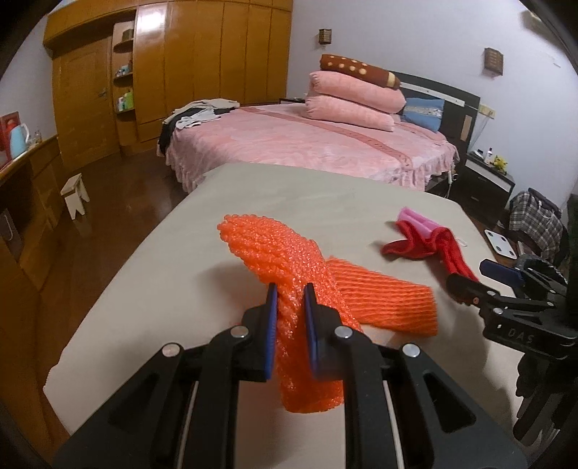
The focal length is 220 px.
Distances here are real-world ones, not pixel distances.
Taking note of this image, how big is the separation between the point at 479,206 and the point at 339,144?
1450 millimetres

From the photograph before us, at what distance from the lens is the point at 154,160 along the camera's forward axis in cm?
200.0

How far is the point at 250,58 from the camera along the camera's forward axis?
94.09 inches

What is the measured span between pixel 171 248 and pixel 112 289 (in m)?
0.098

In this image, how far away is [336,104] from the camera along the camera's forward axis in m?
1.181

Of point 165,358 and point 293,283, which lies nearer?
point 165,358

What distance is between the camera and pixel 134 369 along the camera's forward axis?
0.133 m

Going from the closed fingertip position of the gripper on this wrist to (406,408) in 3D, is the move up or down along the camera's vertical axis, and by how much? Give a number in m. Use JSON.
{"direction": "down", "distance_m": 0.017}

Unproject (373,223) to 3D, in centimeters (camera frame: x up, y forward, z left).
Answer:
(2.0, 32.7, -12.7)

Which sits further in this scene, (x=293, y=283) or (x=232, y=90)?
(x=232, y=90)

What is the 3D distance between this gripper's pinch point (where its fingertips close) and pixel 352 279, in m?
0.109

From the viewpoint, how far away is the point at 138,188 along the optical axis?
1.518m

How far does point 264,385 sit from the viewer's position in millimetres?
145

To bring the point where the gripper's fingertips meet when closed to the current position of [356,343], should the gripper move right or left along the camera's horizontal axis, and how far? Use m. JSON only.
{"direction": "right", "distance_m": 0.023}

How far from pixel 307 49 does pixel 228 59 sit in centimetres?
115.5

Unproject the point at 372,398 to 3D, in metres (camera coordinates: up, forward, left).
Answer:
(-0.043, 0.045, -0.022)

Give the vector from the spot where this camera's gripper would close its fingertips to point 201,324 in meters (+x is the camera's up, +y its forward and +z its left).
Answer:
(-0.046, 0.052, 0.083)

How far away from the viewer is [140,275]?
0.218 m

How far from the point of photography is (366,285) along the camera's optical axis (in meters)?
0.214

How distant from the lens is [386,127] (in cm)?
122.8

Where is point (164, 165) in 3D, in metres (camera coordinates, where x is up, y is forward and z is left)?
(0.730, 1.904, 1.284)

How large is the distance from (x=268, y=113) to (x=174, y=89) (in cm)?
178.9

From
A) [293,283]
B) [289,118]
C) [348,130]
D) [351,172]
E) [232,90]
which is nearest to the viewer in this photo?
[293,283]

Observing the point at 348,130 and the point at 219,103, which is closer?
the point at 348,130

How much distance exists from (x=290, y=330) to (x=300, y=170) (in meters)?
0.416

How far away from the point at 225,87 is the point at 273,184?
300.0cm

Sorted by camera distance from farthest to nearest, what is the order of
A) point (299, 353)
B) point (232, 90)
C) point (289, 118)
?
point (232, 90) → point (289, 118) → point (299, 353)
